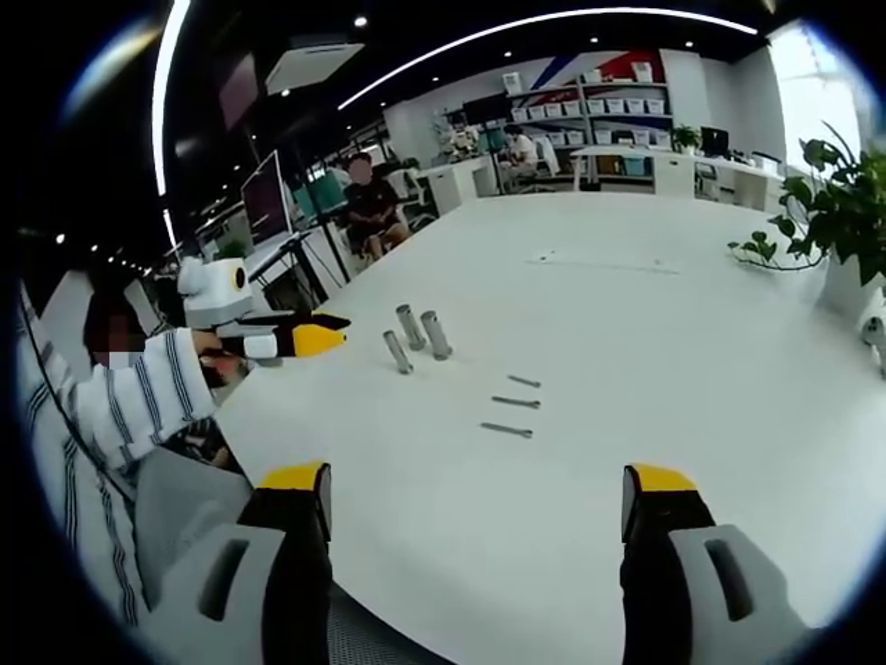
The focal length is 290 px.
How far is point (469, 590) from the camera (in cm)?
16.1
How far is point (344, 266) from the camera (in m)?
1.93
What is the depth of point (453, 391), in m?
0.33
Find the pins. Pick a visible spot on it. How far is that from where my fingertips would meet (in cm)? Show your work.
Where the fingertips would meet: at (469, 474), depth ≈ 12.5 cm
Pins: at (436, 334), depth ≈ 36.3 cm
Forward = object depth − fingertip depth = 36.3 − 12.5 = 23.8 cm
Right of the fingertips ≈ -3.4 cm
Down from the fingertips ≈ -6.8 cm
Straight-line distance = √(forward² + right² + down²) = √(23.8² + (-3.4)² + (-6.8)²) = 25.0 cm
